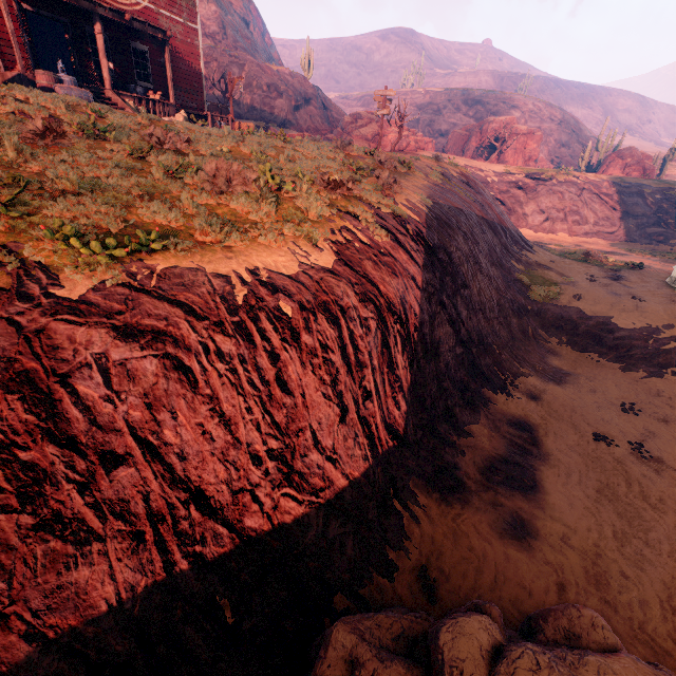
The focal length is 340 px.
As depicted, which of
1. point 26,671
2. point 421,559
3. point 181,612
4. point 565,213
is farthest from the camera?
point 565,213

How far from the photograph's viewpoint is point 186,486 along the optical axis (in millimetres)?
4574

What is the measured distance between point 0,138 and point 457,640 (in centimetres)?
1230

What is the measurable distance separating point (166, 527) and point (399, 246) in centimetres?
803

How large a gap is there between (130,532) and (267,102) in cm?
4005

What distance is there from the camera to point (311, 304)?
6070 millimetres

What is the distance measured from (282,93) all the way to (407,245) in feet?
113

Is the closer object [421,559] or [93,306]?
[93,306]

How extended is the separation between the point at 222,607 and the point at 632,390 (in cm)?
1422

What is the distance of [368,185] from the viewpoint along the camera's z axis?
11.6 meters

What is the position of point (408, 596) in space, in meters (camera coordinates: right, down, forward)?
(1.16, 4.27, 5.59)

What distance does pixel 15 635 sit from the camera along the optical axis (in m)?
3.46

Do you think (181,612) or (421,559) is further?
(421,559)

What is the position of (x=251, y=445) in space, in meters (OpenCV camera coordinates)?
(-1.31, 1.63, 5.14)

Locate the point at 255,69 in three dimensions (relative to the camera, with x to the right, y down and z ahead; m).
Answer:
(-8.35, -27.07, 34.03)

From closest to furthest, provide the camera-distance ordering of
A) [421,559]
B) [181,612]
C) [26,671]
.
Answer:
1. [26,671]
2. [181,612]
3. [421,559]

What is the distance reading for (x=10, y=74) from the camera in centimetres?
1241

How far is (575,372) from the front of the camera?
1291 cm

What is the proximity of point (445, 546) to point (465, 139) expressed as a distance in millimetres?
50705

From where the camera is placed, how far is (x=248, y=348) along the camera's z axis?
17.3 ft

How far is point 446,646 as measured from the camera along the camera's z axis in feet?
11.9

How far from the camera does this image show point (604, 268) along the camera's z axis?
20.2 meters

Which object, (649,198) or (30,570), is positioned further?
(649,198)
